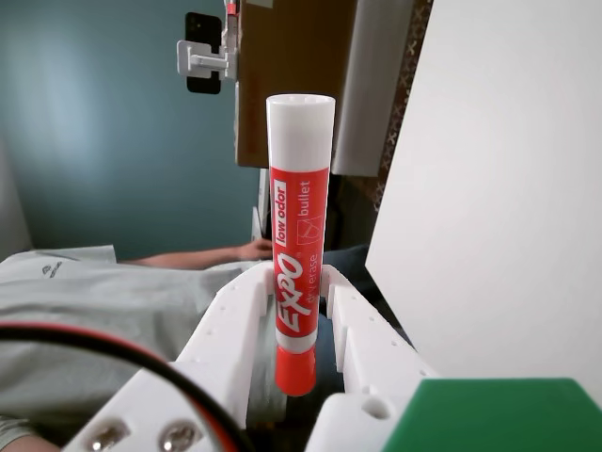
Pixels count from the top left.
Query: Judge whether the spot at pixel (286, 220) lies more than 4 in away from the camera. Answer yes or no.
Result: yes
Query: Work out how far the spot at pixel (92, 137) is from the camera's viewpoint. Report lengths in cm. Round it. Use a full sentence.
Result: Along the camera's viewing axis, the spot at pixel (92, 137) is 278 cm out.
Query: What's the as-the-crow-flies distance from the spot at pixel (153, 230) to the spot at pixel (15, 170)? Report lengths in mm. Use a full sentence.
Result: The distance from the spot at pixel (153, 230) to the spot at pixel (15, 170) is 1233 mm.
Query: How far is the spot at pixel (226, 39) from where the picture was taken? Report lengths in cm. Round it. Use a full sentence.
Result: Measured from the camera, the spot at pixel (226, 39) is 80 cm away.
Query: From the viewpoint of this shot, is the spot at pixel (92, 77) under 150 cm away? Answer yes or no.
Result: no
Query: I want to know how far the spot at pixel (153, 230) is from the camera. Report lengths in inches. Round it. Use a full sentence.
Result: From where the picture was taken, the spot at pixel (153, 230) is about 131 in away.
